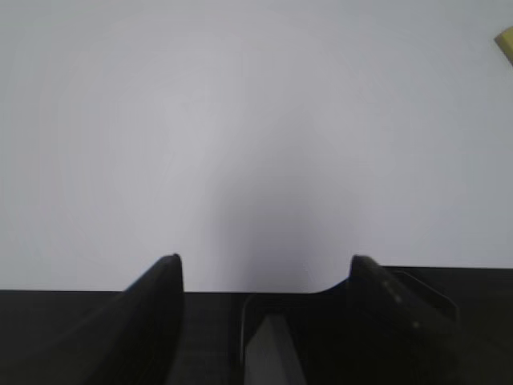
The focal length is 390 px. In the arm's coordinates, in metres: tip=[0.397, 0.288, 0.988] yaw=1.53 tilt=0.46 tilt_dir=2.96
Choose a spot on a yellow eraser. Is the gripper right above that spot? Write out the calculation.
Yellow eraser: at (505, 39)
Where the gripper would land: (243, 238)
Error right in the picture ≈ 0.229 m
Error up in the picture ≈ 0.175 m
Picture right, in the arm's axes = (cos(yaw), sin(yaw)) = (cos(1.53), sin(1.53)) = (0.041, 0.999)
Picture up, in the arm's axes = (-sin(yaw), cos(yaw)) = (-0.999, 0.041)
Move = error right × picture right + error up × picture up = 0.229 × (0.041, 0.999) + 0.175 × (-0.999, 0.041) = (-0.165, 0.236) m
New position = tip + move = (0.397, 0.288) + (-0.165, 0.236) = (0.232, 0.524) m
Distance to move = √((-0.165)² + 0.236²) = 0.288 m
Lined up (within 0.02 m)? 0.288 ≥ 0.02, so no
